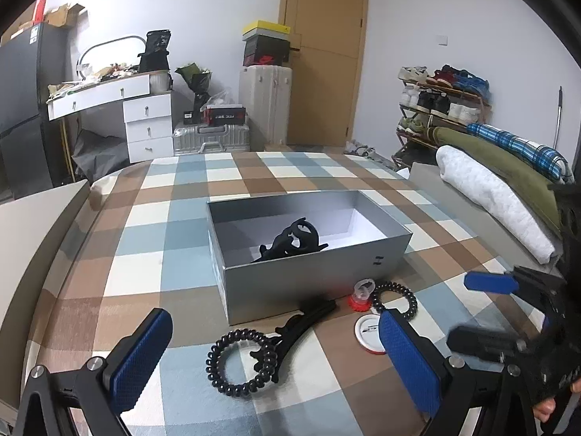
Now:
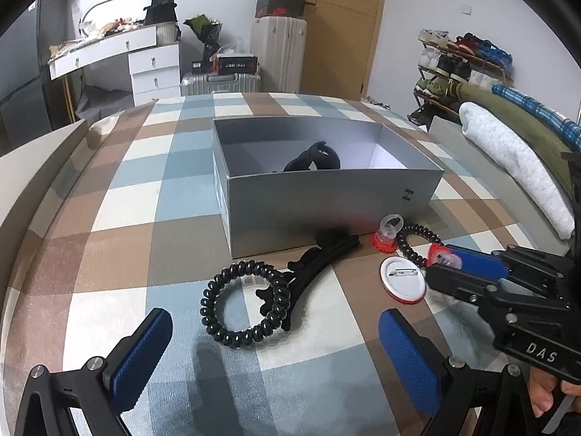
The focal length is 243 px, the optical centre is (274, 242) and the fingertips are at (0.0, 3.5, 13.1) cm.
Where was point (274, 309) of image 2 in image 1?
[264, 367]
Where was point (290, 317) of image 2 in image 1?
[278, 373]
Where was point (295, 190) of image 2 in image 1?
[279, 272]
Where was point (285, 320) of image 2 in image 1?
[274, 375]
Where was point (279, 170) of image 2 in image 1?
[266, 248]
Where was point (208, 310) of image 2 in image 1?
[213, 368]
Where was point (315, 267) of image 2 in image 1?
[298, 331]
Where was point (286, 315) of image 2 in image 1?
[274, 371]
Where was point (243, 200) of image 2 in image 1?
[236, 284]
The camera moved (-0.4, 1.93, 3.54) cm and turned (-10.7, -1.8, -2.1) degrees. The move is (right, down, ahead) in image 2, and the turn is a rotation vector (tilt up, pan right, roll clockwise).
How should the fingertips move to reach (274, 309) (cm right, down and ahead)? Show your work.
Same point in image 1: (264, 367)
Lens distortion: too large to triangulate
Depth by eye ≈ 12.2 cm
Right of the camera = (x - centre x) · depth / focal length = (274 - 274) · 12.2 / 243 = 0.0 cm
Down from the camera = (y - centre y) · depth / focal length = (309 - 242) · 12.2 / 243 = 3.4 cm
From the fingertips = (right, down, depth) - fingertips = (0.0, 3.4, 12.2) - (0.0, 3.5, 13.1) = (0.0, -0.1, -0.9) cm
Between the fingers? yes
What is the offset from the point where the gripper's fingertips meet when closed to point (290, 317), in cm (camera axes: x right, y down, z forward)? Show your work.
Same point in image 1: (278, 373)
Lens distortion: too large to triangulate
Depth by eye ≈ 13.2 cm
Right of the camera = (x - centre x) · depth / focal length = (290 - 274) · 13.2 / 243 = 0.9 cm
Down from the camera = (y - centre y) · depth / focal length = (317 - 242) · 13.2 / 243 = 4.1 cm
From the fingertips = (right, down, depth) - fingertips = (0.9, 4.1, 13.2) - (0.0, 3.5, 13.1) = (0.9, 0.6, 0.1) cm
Between the fingers? yes
